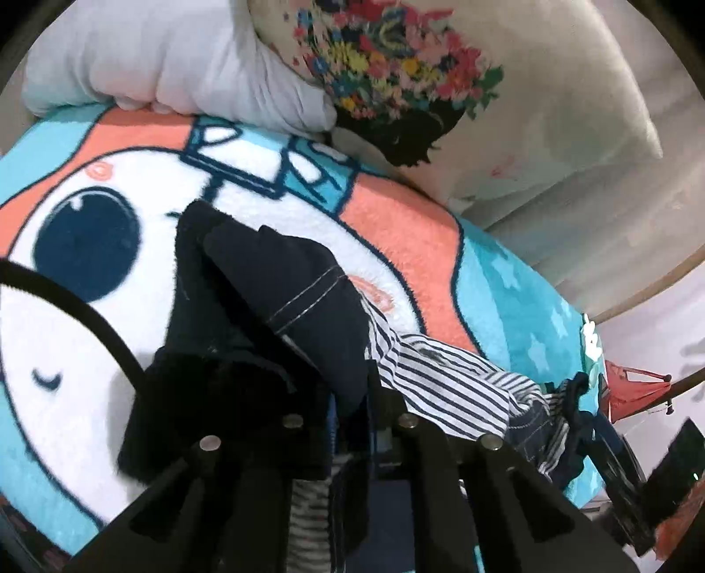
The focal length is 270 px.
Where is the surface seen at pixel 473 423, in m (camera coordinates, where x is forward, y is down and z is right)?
(0.143, 0.080, 0.077)

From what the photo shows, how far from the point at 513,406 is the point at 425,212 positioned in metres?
0.201

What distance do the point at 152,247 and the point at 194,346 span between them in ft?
0.242

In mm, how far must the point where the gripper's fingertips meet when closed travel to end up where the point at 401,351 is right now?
46

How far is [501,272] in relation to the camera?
0.965 ft

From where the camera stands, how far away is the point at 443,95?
0.145m

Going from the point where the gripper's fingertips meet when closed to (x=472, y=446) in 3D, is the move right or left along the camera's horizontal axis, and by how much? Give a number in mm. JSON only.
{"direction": "right", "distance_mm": 40}

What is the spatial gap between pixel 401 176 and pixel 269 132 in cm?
13.9

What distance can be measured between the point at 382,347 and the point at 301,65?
0.228 metres

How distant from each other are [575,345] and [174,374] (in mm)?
543

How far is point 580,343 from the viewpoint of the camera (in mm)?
369

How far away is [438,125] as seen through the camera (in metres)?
0.172

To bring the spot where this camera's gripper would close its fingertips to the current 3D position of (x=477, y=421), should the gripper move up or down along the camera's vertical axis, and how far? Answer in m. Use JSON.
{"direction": "down", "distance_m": 0.044}

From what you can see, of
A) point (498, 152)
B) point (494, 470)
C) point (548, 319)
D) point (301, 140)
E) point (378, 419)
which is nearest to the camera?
point (494, 470)

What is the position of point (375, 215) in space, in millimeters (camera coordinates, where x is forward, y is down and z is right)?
(228, -70, 21)

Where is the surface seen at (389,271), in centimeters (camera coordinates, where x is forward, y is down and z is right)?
(20.7, -1.9, 3.0)

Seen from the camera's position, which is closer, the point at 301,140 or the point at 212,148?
the point at 212,148

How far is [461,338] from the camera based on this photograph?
216mm

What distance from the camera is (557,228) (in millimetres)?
292

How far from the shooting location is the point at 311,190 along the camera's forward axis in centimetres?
20.9

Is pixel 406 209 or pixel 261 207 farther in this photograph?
pixel 406 209

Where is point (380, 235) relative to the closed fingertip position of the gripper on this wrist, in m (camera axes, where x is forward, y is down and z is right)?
(0.089, -0.085, 0.025)

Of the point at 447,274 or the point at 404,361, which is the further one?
the point at 447,274

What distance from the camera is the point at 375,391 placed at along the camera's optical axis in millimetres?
98

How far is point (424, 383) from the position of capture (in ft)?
0.498

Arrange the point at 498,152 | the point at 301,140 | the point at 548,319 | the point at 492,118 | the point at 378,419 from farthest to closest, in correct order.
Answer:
1. the point at 548,319
2. the point at 301,140
3. the point at 498,152
4. the point at 492,118
5. the point at 378,419

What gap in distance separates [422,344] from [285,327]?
0.359 ft
